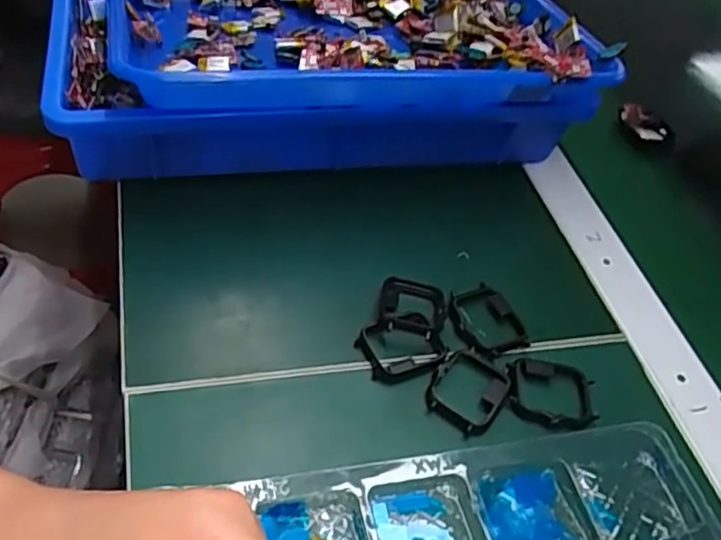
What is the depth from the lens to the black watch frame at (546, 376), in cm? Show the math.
Edge pixels: (508, 395), (591, 395)
Actual size parallel to the image plane ≈ 4.5 cm
Apparent size = 591 − 508 = 83 px
Focal length ≈ 660 px
Depth = focal length × actual size / apparent size = 660 × 4.5 / 83 = 35.8 cm
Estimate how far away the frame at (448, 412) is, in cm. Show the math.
Edge pixels: (435, 369), (498, 413)
Actual size parallel to the image plane ≈ 4.1 cm
Apparent size = √((498 − 435)² + (413 − 369)²) = 77 px
Depth = focal length × actual size / apparent size = 660 × 4.1 / 77 = 35.1 cm
